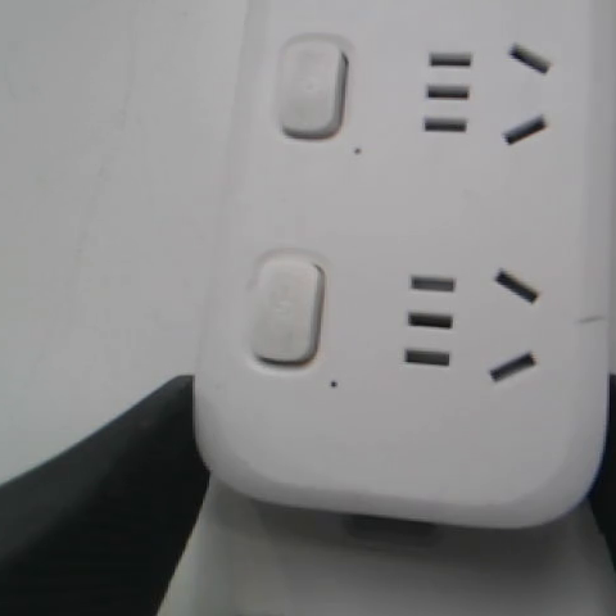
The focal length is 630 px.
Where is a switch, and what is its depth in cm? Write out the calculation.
Location: (313, 64)
Opposite edges: (279, 89), (344, 89)
Size in the image = 344 − 279 = 65 px
True size ≈ 1.3 cm
Distance from the camera = focal length × true size / size in the image = 630 × 1.3 / 65 = 12.6 cm
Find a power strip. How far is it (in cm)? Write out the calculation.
Location: (404, 352)
Opposite edges: (222, 256), (607, 265)
Size in the image = √((607 − 222)² + (265 − 256)²) = 385 px
True size ≈ 6.7 cm
Distance from the camera = focal length × true size / size in the image = 630 × 6.7 / 385 = 11.0 cm
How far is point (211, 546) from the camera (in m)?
0.132
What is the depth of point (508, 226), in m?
0.108
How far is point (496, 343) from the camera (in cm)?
10.4
